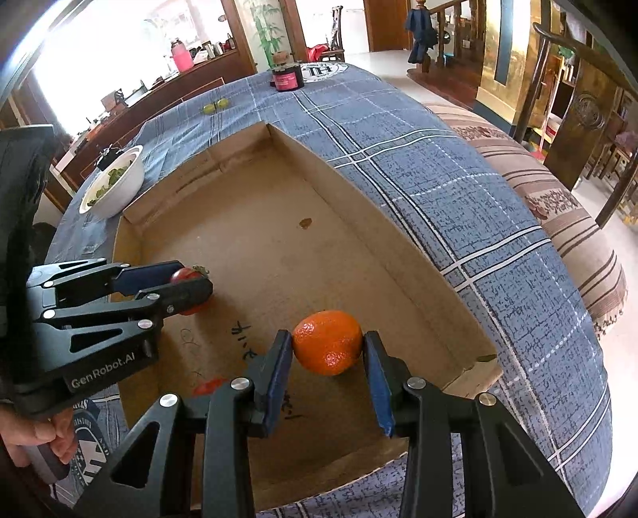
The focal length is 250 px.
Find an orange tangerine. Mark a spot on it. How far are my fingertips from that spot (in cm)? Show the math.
Where the fingertips would meet: pixel (326, 341), depth ≈ 12.9 cm
Orange tangerine: pixel (327, 342), depth ≈ 11.0 cm
Ahead = object depth - fingertip depth = 11.0 - 12.9 = -1.9 cm
Right of the fingertips ≈ 0.0 cm
Down from the fingertips ≈ -0.5 cm
Total distance = √(ahead² + right² + down²) = √((-1.9)² + 0.0² + (-0.5)²) = 2.0 cm
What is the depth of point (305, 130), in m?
0.275
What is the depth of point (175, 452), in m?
0.045
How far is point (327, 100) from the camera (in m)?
0.318
